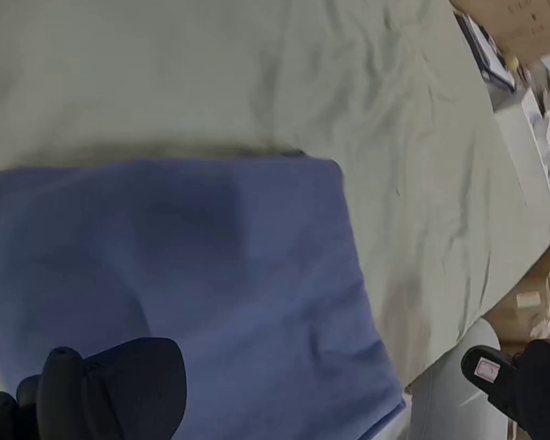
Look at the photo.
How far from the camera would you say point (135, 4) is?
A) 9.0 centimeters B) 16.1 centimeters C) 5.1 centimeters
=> B
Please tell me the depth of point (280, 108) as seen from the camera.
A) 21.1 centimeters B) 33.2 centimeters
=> A
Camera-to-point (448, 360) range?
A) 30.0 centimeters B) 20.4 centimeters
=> A
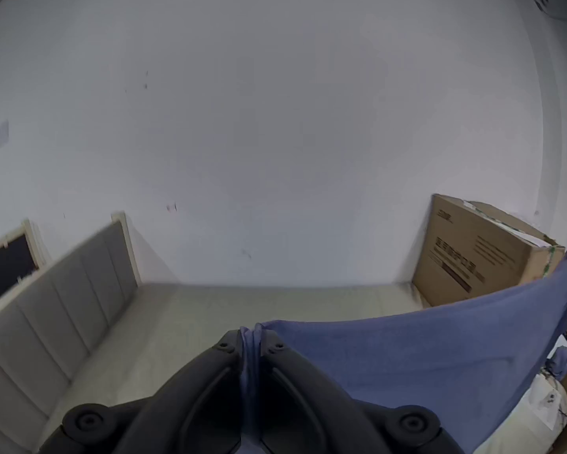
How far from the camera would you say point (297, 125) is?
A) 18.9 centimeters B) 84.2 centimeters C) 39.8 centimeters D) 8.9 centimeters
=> B
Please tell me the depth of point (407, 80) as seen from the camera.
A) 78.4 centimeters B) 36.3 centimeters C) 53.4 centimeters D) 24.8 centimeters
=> A
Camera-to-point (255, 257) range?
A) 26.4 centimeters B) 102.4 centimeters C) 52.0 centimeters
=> B
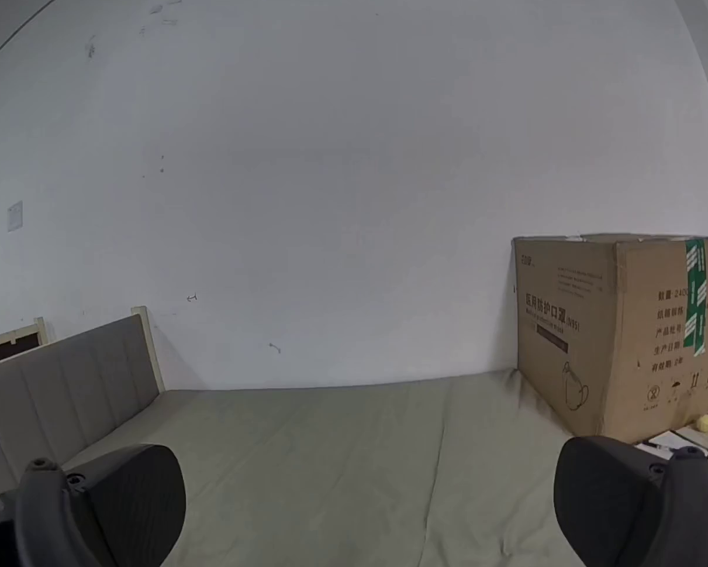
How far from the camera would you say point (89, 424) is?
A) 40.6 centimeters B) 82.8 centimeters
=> B
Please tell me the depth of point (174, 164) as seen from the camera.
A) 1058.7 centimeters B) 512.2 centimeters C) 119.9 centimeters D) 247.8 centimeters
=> C
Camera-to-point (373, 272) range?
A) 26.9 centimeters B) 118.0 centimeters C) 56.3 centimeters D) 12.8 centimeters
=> B
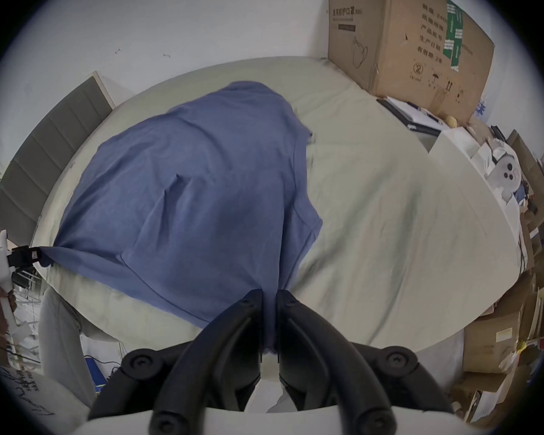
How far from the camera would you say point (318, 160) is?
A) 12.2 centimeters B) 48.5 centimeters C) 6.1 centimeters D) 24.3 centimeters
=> D
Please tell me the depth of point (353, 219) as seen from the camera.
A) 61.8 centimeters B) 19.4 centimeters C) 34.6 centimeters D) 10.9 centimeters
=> B
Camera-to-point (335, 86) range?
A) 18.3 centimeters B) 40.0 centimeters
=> B
